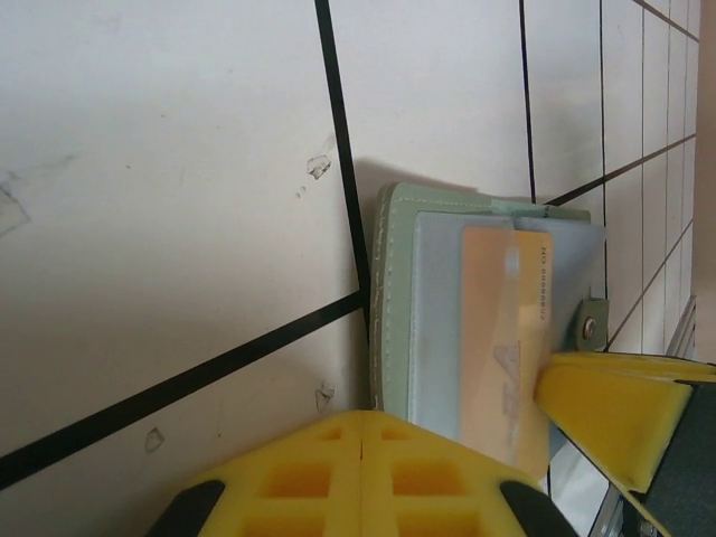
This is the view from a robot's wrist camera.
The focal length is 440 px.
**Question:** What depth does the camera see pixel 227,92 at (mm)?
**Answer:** Approximately 73 mm.

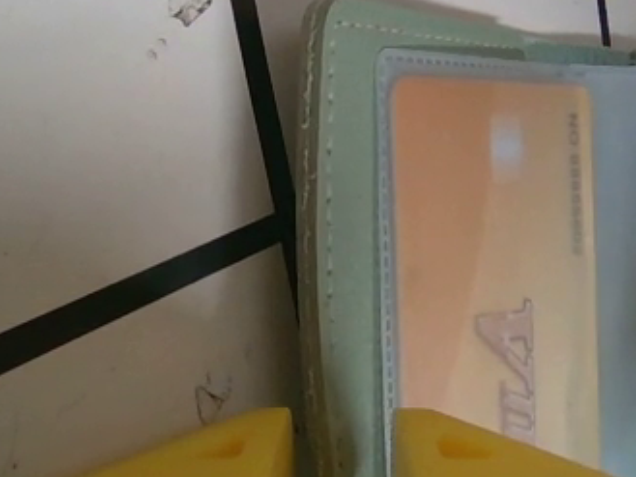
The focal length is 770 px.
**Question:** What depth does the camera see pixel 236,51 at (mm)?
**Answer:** Approximately 94 mm.

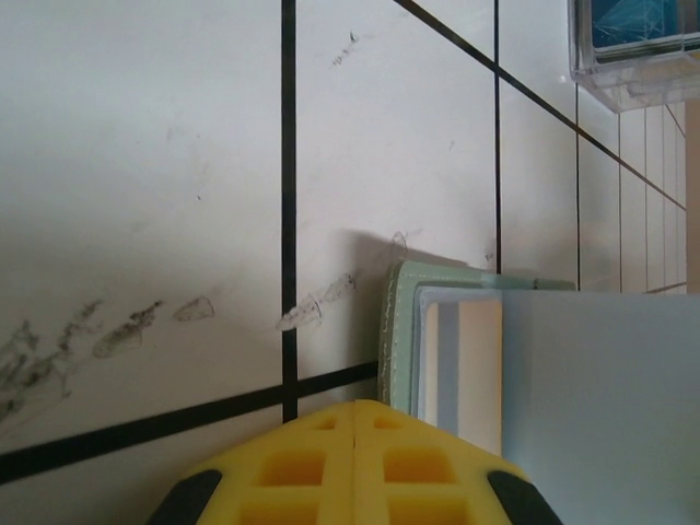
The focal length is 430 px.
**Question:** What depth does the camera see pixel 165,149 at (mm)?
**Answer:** Approximately 71 mm.

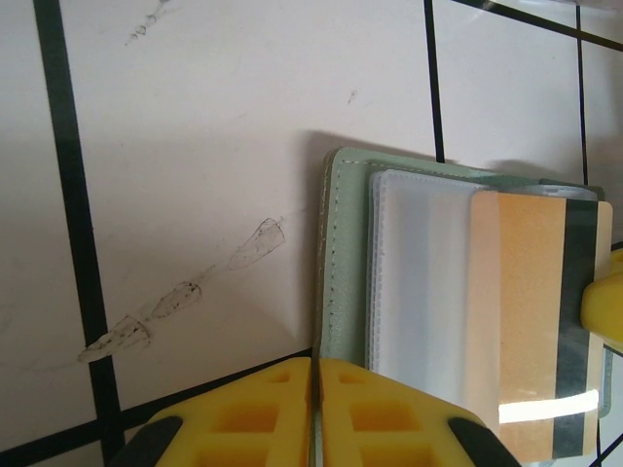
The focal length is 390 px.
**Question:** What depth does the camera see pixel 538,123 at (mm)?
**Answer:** Approximately 152 mm.

